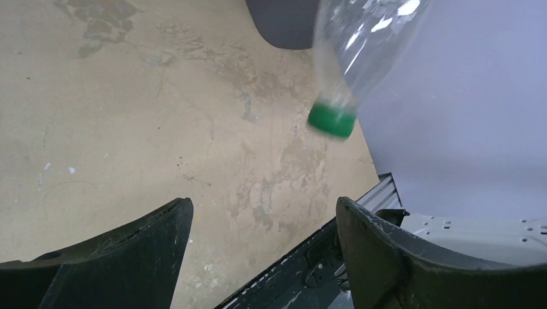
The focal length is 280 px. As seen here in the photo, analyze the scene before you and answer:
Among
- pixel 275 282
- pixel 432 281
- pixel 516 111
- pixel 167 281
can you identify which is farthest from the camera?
pixel 516 111

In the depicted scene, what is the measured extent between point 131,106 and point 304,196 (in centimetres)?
33.2

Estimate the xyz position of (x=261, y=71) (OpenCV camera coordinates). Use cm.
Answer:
(-3.1, -16.6, 53.6)

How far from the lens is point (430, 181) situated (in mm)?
700

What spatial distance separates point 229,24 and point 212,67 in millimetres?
106

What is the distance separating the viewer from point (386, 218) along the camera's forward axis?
475 mm

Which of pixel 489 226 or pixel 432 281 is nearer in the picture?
pixel 432 281

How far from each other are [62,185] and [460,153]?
73.9 centimetres

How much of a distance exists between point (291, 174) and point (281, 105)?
0.137m

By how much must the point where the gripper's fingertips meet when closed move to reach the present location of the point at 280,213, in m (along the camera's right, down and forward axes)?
(0.013, 0.075, 0.343)

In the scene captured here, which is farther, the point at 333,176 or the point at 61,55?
the point at 333,176

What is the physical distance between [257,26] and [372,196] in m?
0.474

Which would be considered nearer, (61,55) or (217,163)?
(61,55)

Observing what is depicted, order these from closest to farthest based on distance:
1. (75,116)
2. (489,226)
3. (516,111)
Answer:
1. (75,116)
2. (489,226)
3. (516,111)

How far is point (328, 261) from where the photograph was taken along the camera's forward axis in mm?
528

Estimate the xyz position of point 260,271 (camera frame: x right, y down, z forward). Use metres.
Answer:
(-0.027, 0.181, 0.437)

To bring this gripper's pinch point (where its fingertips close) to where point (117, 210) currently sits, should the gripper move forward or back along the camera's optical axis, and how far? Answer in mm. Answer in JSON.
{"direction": "forward", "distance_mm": 179}

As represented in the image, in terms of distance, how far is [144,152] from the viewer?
1.188 feet

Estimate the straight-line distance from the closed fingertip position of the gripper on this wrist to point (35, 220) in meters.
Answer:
0.274

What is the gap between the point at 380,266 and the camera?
0.287 feet

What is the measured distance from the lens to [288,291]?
45.8 centimetres

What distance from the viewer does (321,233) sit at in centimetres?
54.3

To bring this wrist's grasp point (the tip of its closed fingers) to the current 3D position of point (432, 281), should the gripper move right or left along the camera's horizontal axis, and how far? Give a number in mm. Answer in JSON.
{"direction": "right", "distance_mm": 41}

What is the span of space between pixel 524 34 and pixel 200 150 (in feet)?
2.039

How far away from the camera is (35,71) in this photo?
30.4cm

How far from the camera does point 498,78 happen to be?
552 mm

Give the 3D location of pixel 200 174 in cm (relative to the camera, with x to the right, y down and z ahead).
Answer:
(-11.3, 2.4, 40.7)
